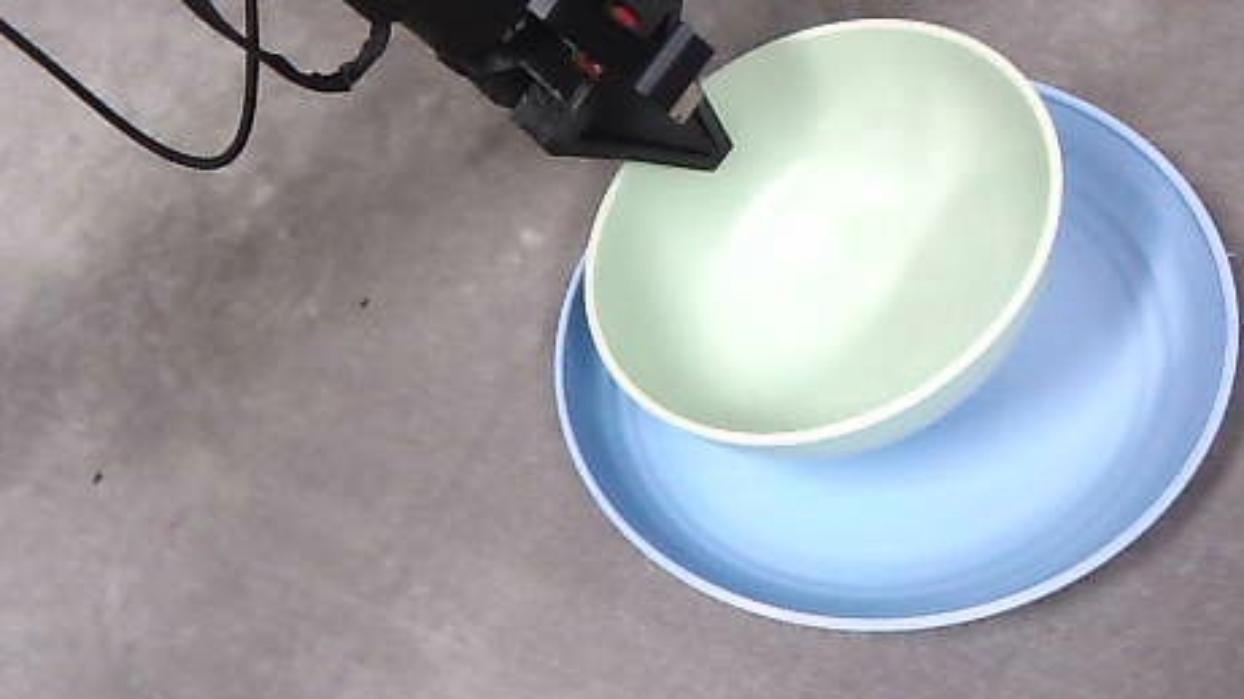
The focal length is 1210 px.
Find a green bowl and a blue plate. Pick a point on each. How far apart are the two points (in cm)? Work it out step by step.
Green bowl: at (813, 295), depth ≈ 39.5 cm
Blue plate: at (980, 516), depth ≈ 36.1 cm
Difference in the image plane ≈ 8.3 cm
Depth difference = 39.5 - 36.1 = 3.4 cm
Straight-line distance = √(difference in the image plane² + depth difference²) = √(8.3² + 3.4²) = 9.0 cm
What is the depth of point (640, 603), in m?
0.38
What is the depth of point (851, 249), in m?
0.39
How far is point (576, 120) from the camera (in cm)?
36.4
